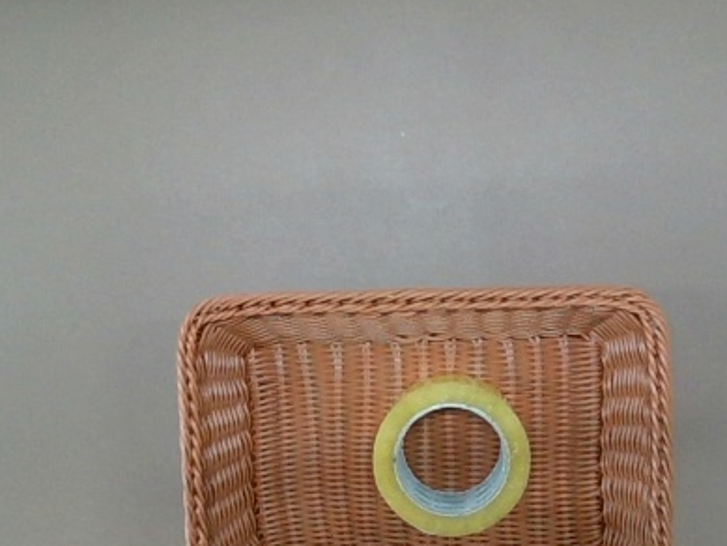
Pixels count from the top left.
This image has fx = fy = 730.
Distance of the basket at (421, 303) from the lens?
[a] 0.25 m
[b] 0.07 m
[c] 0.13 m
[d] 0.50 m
d
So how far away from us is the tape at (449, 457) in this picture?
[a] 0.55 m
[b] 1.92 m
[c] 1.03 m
a
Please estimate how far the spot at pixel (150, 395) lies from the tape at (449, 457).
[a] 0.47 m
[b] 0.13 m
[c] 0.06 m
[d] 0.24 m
d
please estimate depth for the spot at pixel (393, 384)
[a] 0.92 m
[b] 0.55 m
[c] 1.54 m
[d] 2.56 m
b
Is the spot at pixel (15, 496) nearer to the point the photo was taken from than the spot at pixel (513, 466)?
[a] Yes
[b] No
b
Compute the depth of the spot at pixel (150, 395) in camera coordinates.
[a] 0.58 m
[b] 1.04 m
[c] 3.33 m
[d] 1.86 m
a
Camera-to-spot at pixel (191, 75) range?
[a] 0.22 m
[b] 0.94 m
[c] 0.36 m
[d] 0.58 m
d
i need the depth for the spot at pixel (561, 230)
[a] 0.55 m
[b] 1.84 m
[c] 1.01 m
a
